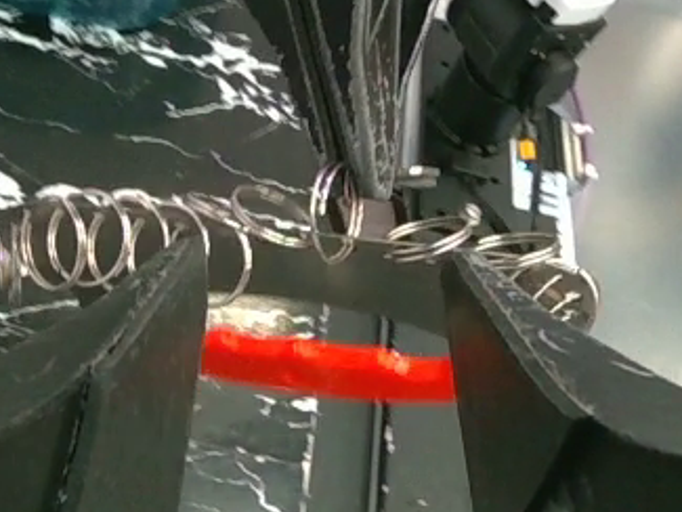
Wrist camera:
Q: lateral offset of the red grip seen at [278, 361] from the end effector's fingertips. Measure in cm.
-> Left by 1.5 centimetres
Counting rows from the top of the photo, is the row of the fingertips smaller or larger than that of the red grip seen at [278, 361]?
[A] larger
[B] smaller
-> B
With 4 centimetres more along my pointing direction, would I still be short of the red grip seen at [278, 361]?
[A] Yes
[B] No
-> B
